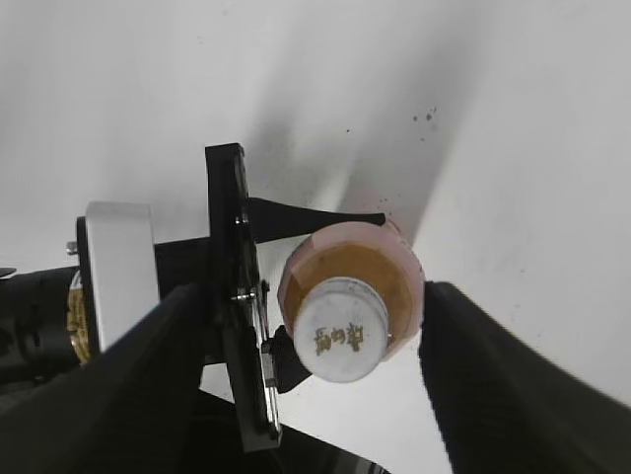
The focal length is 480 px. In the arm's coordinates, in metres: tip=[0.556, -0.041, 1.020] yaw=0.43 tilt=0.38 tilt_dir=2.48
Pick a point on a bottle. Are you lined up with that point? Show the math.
Bottle: pixel (353, 280)
Where the gripper would land: (328, 291)
Offset right in the image ≈ 0.007 m
Offset up in the image ≈ 0.000 m
Image right, in the arm's axes = (cos(yaw), sin(yaw)) = (cos(0.43), sin(0.43)) = (0.909, 0.417)
Image up, in the arm's axes = (-sin(yaw), cos(yaw)) = (-0.417, 0.909)
Move = offset right · image right + offset up · image up = 0.007 · (0.909, 0.417) + 0.000 · (-0.417, 0.909) = (0.006, 0.003) m
Goal = tip + move = (0.556, -0.041) + (0.006, 0.003) = (0.562, -0.038) m
Distance to move = √(0.006² + 0.003²) = 0.007 m
Lined up (within 0.02 m)? 0.007 < 0.02, so yes
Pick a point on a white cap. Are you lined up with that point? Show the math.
White cap: pixel (342, 323)
Where the gripper would land: (328, 291)
Offset right in the image ≈ 0.005 m
Offset up in the image ≈ -0.009 m
Image right, in the arm's axes = (cos(yaw), sin(yaw)) = (cos(0.43), sin(0.43)) = (0.909, 0.417)
Image up, in the arm's axes = (-sin(yaw), cos(yaw)) = (-0.417, 0.909)
Move = offset right · image right + offset up · image up = 0.005 · (0.909, 0.417) + (-0.009) · (-0.417, 0.909) = (0.008, -0.006) m
Goal = tip + move = (0.556, -0.041) + (0.008, -0.006) = (0.564, -0.047) m
Distance to move = √(0.008² + (-0.006)²) = 0.010 m
Lined up (within 0.02 m)? 0.010 < 0.02, so yes
